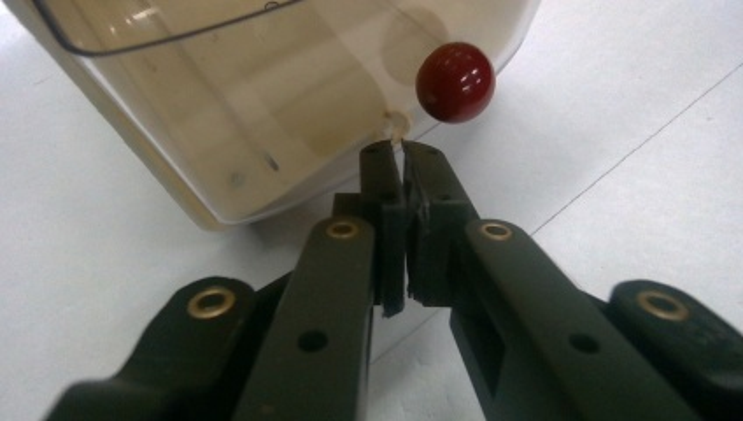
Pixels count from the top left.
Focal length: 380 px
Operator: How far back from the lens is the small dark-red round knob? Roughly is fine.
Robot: 8 centimetres
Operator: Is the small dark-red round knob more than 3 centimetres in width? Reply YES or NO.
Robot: NO
